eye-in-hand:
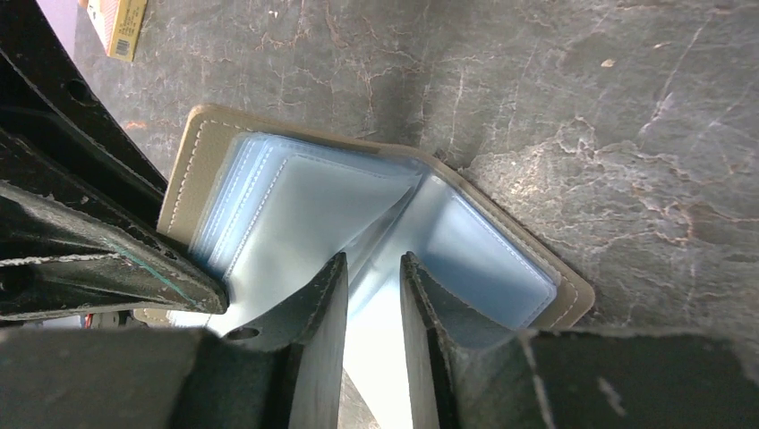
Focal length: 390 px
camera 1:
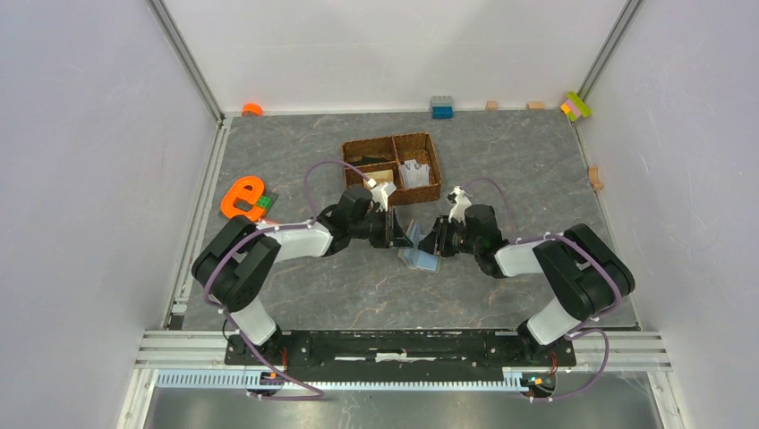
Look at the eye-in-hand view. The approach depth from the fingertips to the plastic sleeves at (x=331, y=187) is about 0.5 centimetres.
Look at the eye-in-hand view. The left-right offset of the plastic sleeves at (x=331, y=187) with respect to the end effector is 1.3 centimetres left.
